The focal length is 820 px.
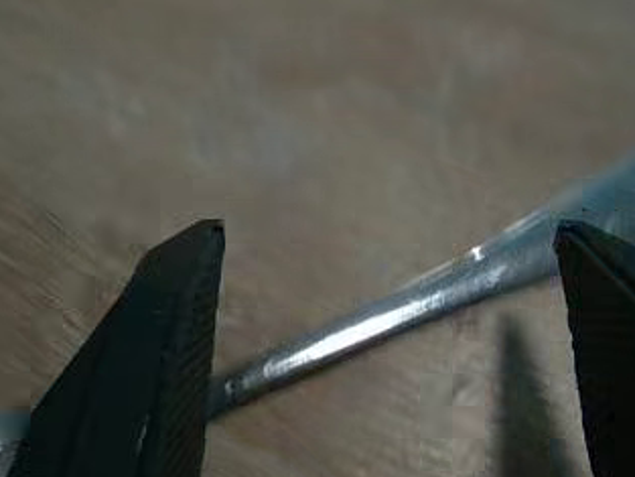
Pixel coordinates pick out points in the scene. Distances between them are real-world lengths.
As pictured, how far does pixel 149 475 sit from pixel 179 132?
0.083 meters

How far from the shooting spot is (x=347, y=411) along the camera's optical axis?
118 mm

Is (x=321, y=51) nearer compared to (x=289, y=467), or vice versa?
(x=289, y=467)

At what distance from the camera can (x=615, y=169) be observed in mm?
139

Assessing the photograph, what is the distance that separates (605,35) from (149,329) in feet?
0.362

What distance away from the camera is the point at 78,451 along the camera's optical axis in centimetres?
6.9

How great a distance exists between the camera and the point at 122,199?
0.137m

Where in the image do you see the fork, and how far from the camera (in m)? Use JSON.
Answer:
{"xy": [453, 270], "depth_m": 0.130}

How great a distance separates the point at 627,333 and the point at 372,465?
4.3 centimetres

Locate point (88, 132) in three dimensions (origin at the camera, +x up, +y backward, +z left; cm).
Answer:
(1.8, -14.3, 4.0)

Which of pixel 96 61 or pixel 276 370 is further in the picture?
pixel 96 61

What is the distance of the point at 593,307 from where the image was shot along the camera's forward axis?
96mm

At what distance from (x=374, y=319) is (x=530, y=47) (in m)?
0.063

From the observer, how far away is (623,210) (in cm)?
13.5

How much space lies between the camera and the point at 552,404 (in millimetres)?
121

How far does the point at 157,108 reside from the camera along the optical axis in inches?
5.72

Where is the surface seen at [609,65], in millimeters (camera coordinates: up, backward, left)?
(31, -149, -53)
